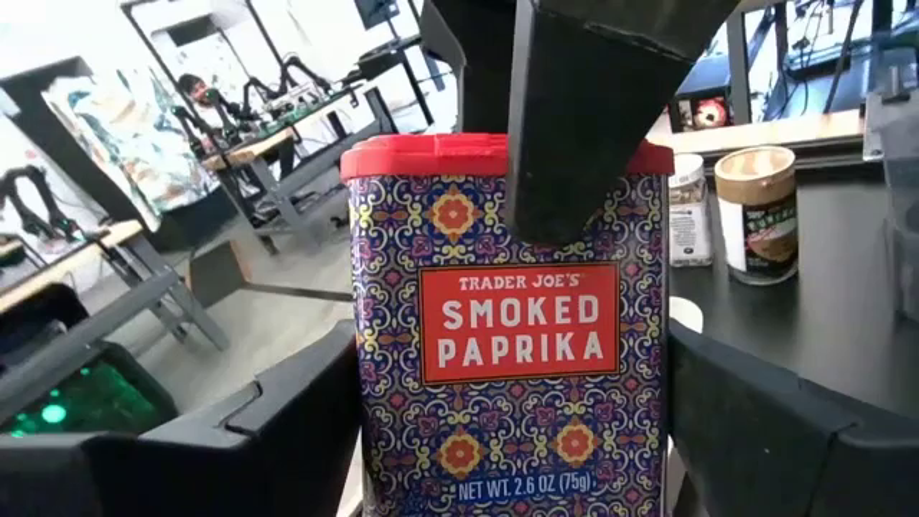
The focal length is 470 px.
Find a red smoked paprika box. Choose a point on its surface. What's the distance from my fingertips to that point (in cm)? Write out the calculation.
Where the fingertips would meet: at (506, 343), depth ≈ 11.0 cm
Red smoked paprika box: at (511, 358), depth ≈ 8.5 cm
Ahead = object depth − fingertip depth = 8.5 − 11.0 = -2.5 cm
Right of the fingertips ≈ -0.1 cm
Down from the fingertips ≈ -0.2 cm
Total distance = √(ahead² + right² + down²) = √((-2.5)² + (-0.1)² + (-0.2)²) = 2.5 cm
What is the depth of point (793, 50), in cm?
269.7
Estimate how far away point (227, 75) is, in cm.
402.1
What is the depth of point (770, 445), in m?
0.068
